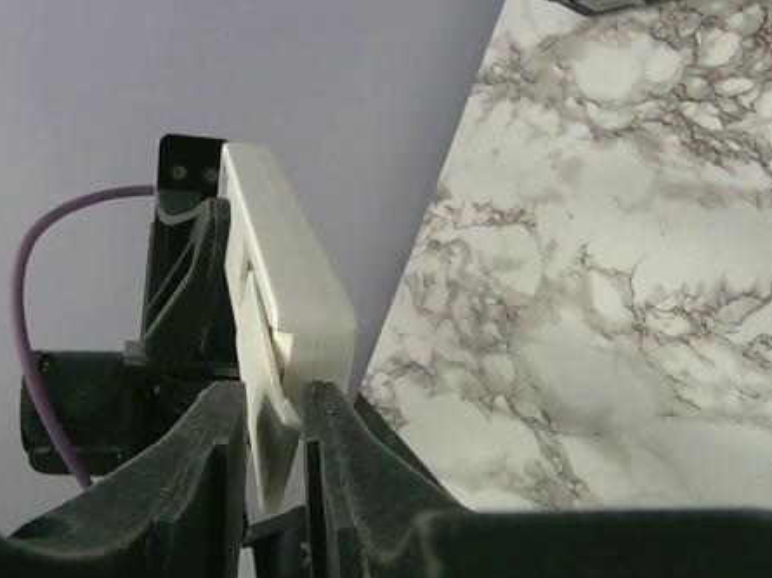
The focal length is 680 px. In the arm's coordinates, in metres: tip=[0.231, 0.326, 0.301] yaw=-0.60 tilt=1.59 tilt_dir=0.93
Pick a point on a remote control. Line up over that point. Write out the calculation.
Remote control: at (295, 299)
Spot straight below the gripper: (288, 402)
Error right in the image ≈ 0.012 m
Error up in the image ≈ 0.019 m
Image right, in the arm's axes = (cos(yaw), sin(yaw)) = (cos(-0.60), sin(-0.60)) = (0.825, -0.565)
Image up, in the arm's axes = (-sin(yaw), cos(yaw)) = (0.565, 0.825)
Move = error right · image right + error up · image up = 0.012 · (0.825, -0.565) + 0.019 · (0.565, 0.825) = (0.021, 0.009) m
Goal = tip + move = (0.231, 0.326) + (0.021, 0.009) = (0.252, 0.335) m
Distance to move = √(0.021² + 0.009²) = 0.023 m
Lined up before moving (within 0.02 m)? 0.023 ≥ 0.02, so no
